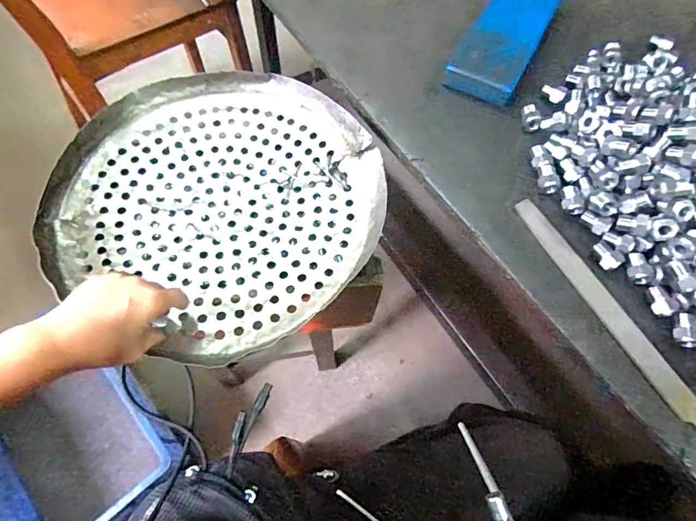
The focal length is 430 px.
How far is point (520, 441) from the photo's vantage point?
1.703 ft

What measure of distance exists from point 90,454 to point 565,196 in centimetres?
101.1

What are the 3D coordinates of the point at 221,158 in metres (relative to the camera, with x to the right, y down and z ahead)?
(-0.168, -0.135, 0.566)

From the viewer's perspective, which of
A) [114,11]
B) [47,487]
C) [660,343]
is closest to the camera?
[660,343]

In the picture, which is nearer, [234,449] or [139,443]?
[234,449]

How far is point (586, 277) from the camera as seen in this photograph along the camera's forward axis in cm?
43.5

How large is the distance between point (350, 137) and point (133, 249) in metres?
0.295

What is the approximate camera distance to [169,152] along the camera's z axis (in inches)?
22.05

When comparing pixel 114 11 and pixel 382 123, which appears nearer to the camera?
pixel 382 123

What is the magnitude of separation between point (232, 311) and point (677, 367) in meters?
0.444

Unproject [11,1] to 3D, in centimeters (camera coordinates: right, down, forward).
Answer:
(-51.0, -39.3, 64.5)

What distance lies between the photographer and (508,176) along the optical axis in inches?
19.76

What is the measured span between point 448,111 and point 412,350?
23.43 inches

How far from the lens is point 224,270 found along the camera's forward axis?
0.492m

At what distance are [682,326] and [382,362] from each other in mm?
645

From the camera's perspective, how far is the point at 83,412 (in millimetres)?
923

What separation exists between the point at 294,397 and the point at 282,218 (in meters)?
0.553

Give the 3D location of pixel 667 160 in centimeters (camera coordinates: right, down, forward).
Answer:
(33.0, -10.3, 43.8)

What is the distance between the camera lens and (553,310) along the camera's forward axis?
1.396ft

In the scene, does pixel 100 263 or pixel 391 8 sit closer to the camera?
pixel 100 263

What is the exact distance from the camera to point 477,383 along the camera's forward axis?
913mm

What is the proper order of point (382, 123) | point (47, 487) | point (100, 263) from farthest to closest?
point (47, 487), point (382, 123), point (100, 263)

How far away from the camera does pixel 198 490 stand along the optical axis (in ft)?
1.402
